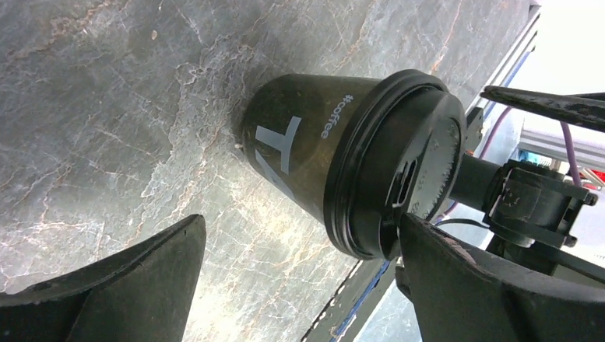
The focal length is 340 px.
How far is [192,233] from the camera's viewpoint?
131 millimetres

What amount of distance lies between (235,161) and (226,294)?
0.101 metres

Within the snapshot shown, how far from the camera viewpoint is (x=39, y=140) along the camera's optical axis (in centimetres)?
13.2

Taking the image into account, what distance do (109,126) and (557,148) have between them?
2.581 ft

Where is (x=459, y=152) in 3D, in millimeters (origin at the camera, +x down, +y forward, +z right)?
(-9, 169, 80)

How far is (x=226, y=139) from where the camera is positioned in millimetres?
195

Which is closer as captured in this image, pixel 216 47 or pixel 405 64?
pixel 216 47

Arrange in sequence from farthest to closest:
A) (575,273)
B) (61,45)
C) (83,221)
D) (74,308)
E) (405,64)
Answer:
(575,273) → (405,64) → (83,221) → (61,45) → (74,308)

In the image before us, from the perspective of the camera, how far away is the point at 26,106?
126 mm

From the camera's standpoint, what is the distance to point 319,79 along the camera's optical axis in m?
0.171

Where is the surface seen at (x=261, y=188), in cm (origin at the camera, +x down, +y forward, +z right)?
(1.2, 22.7, -2.8)

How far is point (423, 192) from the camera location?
158 millimetres

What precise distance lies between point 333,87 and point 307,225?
0.151 meters

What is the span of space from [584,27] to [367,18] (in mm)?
465

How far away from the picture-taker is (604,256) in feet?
1.053

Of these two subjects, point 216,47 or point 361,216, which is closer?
point 361,216

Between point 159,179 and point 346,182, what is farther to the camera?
point 159,179

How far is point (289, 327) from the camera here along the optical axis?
0.315 metres

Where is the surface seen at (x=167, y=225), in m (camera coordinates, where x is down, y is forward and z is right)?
(0.030, 0.186, -0.075)

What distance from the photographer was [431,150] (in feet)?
0.476

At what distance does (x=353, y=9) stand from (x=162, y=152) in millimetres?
159

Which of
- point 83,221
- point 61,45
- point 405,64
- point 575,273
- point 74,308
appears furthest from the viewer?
point 575,273

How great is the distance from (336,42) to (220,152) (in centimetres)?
11.0
